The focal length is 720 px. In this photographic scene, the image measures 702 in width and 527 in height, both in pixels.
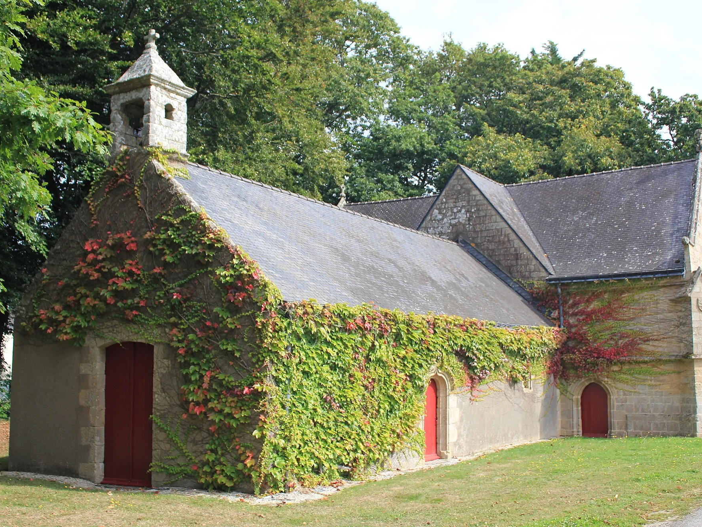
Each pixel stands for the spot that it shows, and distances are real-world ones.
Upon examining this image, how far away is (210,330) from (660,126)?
24.8 metres

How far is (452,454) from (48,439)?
807cm

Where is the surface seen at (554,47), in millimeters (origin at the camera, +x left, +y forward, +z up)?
(-12215, 42915, 12918)

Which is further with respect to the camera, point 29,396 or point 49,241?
point 49,241

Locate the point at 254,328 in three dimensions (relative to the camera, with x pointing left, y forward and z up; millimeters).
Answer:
(1486, 11178, -998)

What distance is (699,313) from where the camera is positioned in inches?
781

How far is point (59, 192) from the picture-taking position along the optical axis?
1993cm

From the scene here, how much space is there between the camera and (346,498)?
10.6 metres

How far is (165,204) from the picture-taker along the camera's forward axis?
12468 mm

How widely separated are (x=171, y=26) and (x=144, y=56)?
7.70 meters

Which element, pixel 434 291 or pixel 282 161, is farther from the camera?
pixel 282 161

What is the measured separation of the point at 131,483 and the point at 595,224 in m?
16.7

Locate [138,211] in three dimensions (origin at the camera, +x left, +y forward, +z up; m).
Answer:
(3.73, 12.75, 0.92)

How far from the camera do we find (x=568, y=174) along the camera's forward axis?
111 feet

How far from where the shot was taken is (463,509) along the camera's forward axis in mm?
9569

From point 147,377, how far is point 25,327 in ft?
9.02

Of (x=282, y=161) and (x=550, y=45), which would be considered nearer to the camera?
(x=282, y=161)

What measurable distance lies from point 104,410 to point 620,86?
1345 inches

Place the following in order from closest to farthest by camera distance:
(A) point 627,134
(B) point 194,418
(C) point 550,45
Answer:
(B) point 194,418 → (A) point 627,134 → (C) point 550,45

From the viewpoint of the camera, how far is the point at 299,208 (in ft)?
53.6

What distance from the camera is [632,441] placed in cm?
1812

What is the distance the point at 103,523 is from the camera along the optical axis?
29.0 feet

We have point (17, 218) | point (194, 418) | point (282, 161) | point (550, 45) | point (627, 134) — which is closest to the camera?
point (194, 418)
